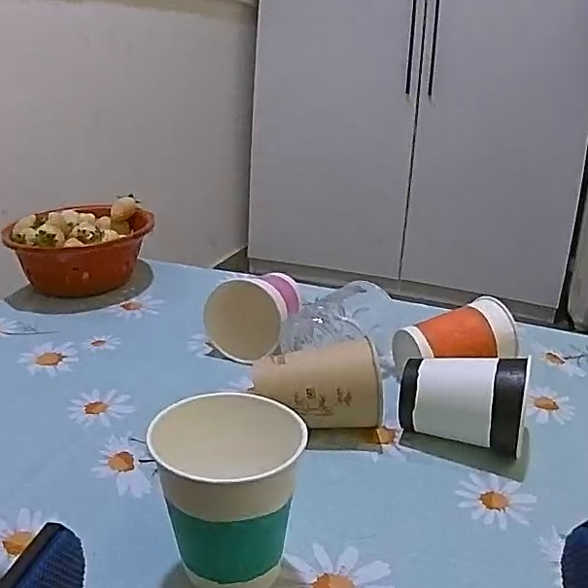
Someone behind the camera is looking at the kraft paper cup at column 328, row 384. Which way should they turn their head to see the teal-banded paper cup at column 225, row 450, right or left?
left
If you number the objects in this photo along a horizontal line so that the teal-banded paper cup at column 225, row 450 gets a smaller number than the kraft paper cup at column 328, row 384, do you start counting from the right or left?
left
